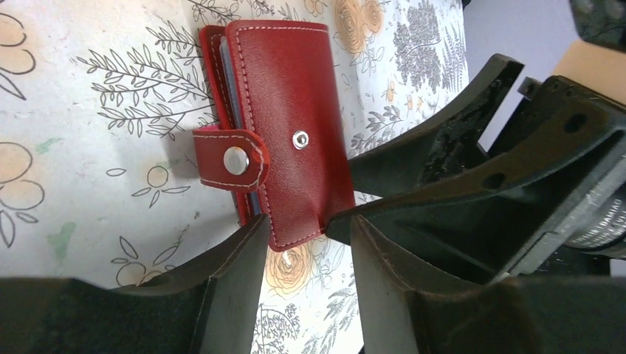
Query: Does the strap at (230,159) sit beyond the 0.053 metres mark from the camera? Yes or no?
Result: Yes.
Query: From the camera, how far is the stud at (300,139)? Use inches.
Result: 5.9 inches.
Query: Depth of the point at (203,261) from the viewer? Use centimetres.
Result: 8.9 centimetres.
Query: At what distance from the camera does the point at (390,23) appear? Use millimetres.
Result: 284 millimetres.
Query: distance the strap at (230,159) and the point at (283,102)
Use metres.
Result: 0.042 metres.
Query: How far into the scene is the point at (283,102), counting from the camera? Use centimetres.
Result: 14.2 centimetres.
